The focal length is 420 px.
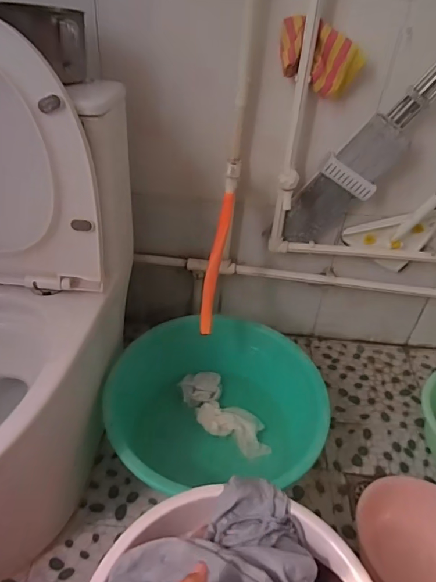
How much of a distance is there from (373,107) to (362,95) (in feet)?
0.108

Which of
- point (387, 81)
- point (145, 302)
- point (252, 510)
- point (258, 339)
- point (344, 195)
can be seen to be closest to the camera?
point (252, 510)

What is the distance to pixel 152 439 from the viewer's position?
984mm

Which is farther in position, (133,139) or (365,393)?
(365,393)

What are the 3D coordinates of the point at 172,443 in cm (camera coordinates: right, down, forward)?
(-11.0, 36.7, 101.4)

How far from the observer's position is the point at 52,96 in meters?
0.617

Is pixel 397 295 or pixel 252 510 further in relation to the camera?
pixel 397 295

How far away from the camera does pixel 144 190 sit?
999mm

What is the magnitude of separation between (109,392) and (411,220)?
0.763 m

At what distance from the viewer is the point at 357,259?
1050mm

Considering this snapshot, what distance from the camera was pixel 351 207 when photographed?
0.981 meters

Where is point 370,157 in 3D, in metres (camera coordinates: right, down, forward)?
(0.310, -0.270, 0.854)

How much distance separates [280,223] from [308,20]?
15.66 inches

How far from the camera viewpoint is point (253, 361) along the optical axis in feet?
3.364

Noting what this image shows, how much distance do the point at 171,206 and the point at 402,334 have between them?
2.406 feet

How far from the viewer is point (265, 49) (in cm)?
78.9

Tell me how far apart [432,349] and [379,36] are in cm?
82.8

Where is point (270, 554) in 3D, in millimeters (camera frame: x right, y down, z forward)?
(58, 288, 464)

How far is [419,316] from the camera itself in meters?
1.145

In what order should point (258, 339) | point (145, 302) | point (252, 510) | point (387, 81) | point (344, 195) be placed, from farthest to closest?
point (145, 302), point (258, 339), point (344, 195), point (387, 81), point (252, 510)

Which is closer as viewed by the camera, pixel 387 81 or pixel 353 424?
pixel 387 81

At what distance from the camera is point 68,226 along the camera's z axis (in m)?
0.717

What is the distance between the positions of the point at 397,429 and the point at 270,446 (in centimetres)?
32.4
